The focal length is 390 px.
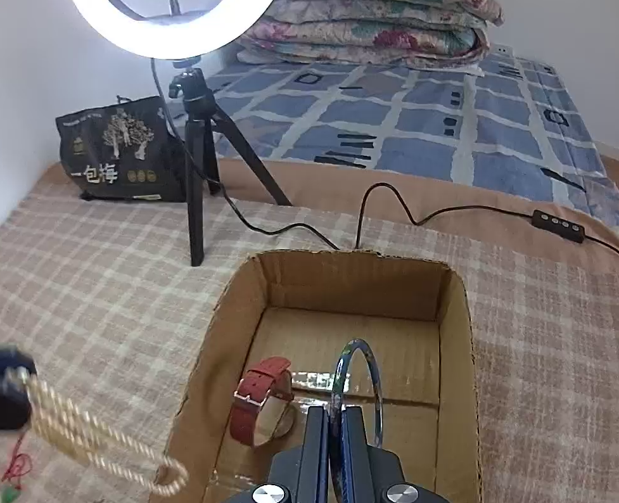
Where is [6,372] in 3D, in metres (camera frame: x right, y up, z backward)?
(-0.093, -0.031, -0.088)

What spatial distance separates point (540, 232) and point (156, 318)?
422 mm

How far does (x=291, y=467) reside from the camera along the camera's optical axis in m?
0.084

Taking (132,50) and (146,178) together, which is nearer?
(132,50)

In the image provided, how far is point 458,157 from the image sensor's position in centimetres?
55.9

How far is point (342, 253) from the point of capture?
0.300 m

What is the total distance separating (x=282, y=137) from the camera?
2.128 ft

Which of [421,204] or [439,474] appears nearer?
[439,474]

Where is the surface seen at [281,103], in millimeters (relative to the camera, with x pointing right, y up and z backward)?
(-60, 308, -767)

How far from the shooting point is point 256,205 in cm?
47.3

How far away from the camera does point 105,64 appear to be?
0.725 metres

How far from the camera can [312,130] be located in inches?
25.92

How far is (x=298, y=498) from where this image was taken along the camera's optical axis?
0.229 ft

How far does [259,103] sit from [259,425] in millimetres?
699

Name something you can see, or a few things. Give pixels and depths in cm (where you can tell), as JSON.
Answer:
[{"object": "blue bangle", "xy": [358, 397]}, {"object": "pearl strand", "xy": [101, 435]}, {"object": "box", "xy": [459, 302], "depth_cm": 26.2}, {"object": "red watch", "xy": [263, 407]}]

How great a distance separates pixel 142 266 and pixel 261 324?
0.591 ft

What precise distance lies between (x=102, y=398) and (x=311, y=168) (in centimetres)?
37.9

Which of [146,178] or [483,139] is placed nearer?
[146,178]
